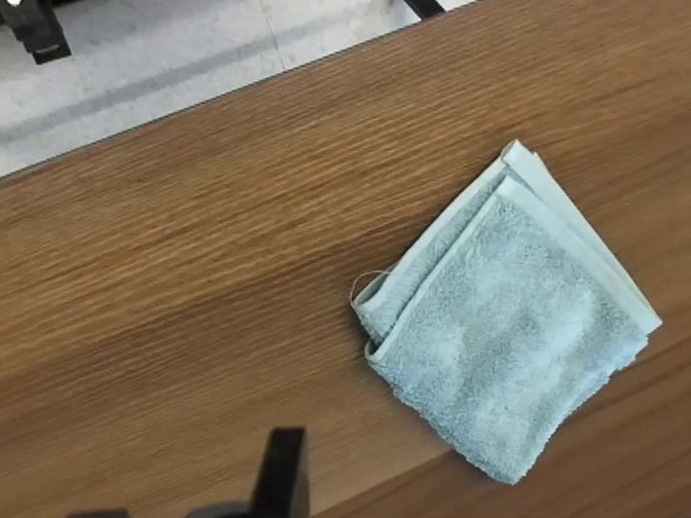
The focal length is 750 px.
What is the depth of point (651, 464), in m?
0.629
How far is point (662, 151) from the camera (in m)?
0.531
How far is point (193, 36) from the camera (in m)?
1.062
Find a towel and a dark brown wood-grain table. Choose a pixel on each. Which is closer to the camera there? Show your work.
Towel: at (518, 326), depth: about 53.3 cm
Dark brown wood-grain table: at (121, 306), depth: about 46.6 cm
Depths: 46.6 < 53.3
Answer: dark brown wood-grain table
